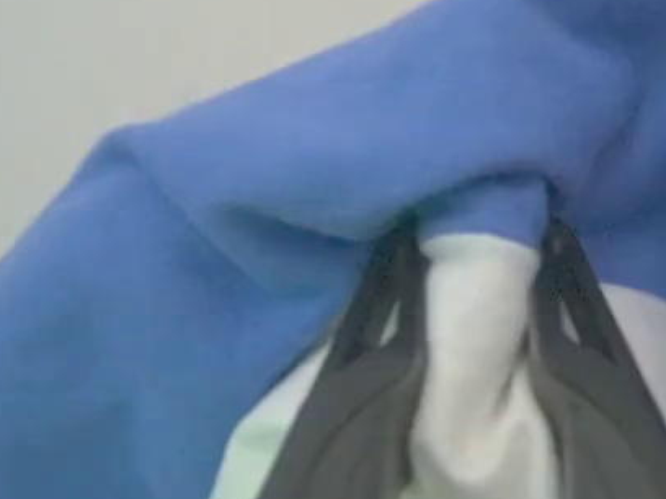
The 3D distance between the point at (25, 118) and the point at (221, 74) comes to 101 mm.
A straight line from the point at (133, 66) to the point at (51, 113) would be 49 mm long.
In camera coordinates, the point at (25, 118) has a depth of 434 mm.
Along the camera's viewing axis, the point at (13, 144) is 441 mm out.
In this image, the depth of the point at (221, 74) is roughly 409 mm.
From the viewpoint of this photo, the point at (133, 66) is 414 mm away.
